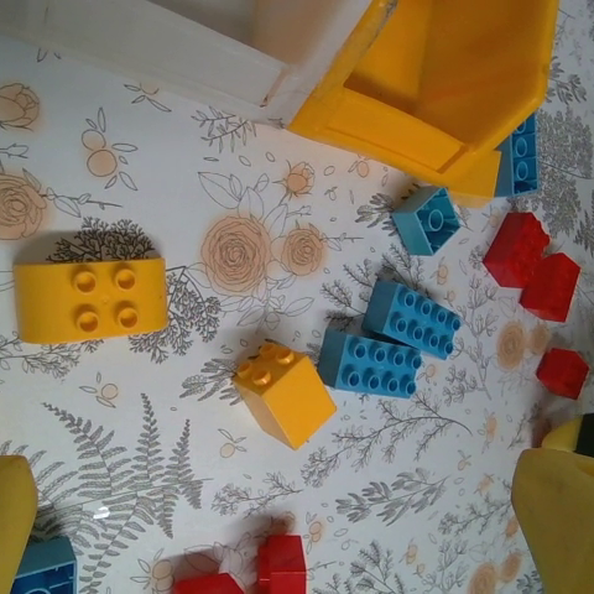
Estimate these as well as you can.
Q: To find the small yellow brick near [285, 391] in the image after spotting the wide yellow brick near [93, 301], should I look right or left?
A: Right
Q: If the wide yellow brick near [93, 301] slid a bit rightward in the camera's view, would the room between it and the gripper become larger or smaller?
A: Smaller
